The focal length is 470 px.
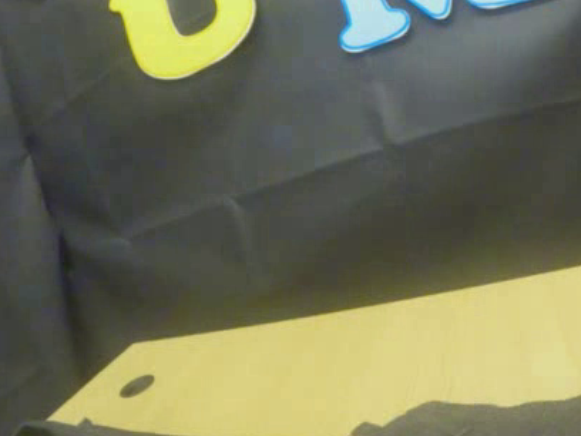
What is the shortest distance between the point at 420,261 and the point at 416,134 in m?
0.207

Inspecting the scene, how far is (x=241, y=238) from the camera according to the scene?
0.772 m

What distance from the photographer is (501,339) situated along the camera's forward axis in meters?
0.356

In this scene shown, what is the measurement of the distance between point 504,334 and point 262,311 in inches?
19.39

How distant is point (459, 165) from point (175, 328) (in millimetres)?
659

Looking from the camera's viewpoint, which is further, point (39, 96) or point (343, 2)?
point (39, 96)

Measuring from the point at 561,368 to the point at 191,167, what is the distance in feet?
2.215

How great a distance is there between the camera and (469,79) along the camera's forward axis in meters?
0.552

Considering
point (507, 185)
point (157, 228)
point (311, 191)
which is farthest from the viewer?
point (157, 228)

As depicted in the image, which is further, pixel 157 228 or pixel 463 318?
pixel 157 228

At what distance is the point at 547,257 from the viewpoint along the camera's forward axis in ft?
1.817

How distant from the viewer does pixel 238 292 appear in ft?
2.633

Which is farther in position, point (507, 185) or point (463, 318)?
point (507, 185)

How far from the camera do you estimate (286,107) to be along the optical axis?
68.4 centimetres

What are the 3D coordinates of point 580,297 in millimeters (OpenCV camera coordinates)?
(280, 80, 371)

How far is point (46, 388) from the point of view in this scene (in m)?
0.973

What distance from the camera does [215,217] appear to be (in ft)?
2.588

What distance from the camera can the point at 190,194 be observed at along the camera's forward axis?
0.804 m

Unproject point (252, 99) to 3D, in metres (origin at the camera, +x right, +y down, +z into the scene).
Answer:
(-0.064, -0.217, 0.709)

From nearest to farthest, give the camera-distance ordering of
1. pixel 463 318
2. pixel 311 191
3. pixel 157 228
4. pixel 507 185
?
pixel 463 318, pixel 507 185, pixel 311 191, pixel 157 228

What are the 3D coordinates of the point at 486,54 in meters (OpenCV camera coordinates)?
(0.247, -0.257, 0.533)

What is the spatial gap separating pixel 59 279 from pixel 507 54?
108.5 cm

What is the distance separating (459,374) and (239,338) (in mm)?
354
